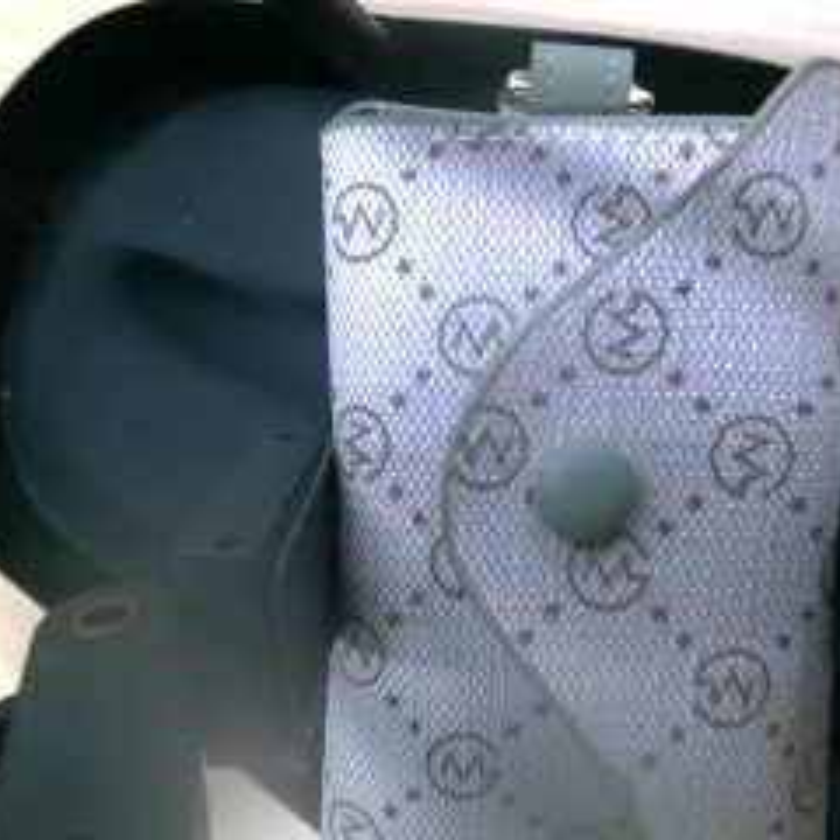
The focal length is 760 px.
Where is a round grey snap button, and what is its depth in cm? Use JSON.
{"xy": [586, 488], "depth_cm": 7.7}
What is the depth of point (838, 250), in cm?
7.5
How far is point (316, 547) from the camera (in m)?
0.08
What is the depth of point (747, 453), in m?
0.08
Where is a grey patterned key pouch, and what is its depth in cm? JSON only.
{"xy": [596, 257], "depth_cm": 7.6}
